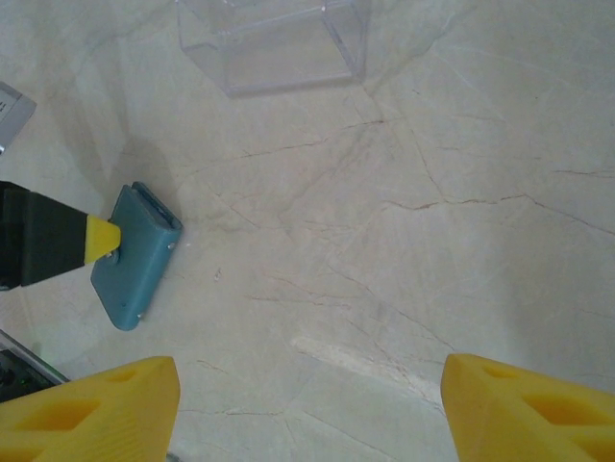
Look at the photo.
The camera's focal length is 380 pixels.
which is deeper the surface at 474,168 or the surface at 304,248
Answer in JSON.
=> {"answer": "surface at 304,248"}
Length of the straight line joining the surface at 304,248 and the surface at 474,168? Report lengths in inches. Answer in JSON.
=> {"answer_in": 4.3}
The surface at 265,243 is further than the surface at 459,440 by how much? Report lengths in inches. Answer in JSON.
=> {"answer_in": 6.8}
depth of the surface at 386,336
Report lengths in inches. Answer in JSON.
=> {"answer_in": 8.4}
